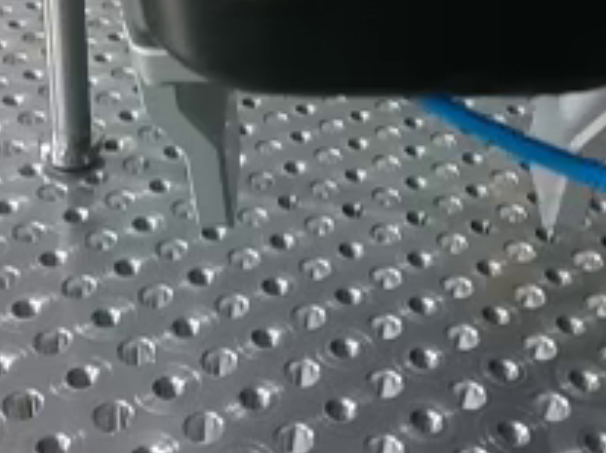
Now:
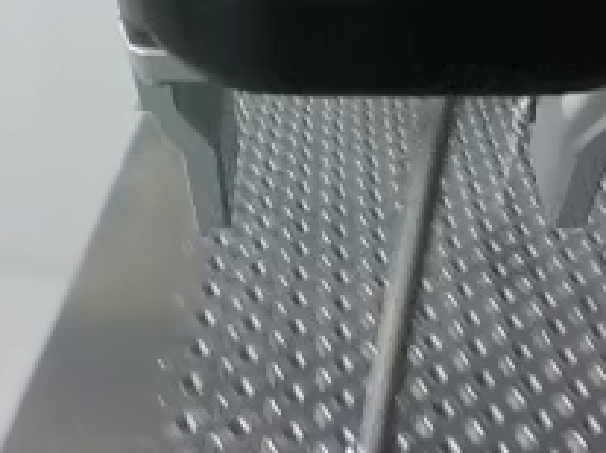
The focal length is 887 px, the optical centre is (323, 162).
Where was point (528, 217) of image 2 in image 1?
out of view
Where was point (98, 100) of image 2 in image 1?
out of view
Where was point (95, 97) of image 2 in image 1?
out of view
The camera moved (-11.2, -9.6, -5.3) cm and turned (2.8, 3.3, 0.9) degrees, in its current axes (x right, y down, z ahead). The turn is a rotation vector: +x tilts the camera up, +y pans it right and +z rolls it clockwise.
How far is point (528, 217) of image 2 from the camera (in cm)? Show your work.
Same point in image 1: out of view, so can't triangulate
Depth by eye ≈ 49.6 cm
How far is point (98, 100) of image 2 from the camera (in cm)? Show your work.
Same point in image 1: out of view, so can't triangulate
Depth by eye ≈ 128.5 cm
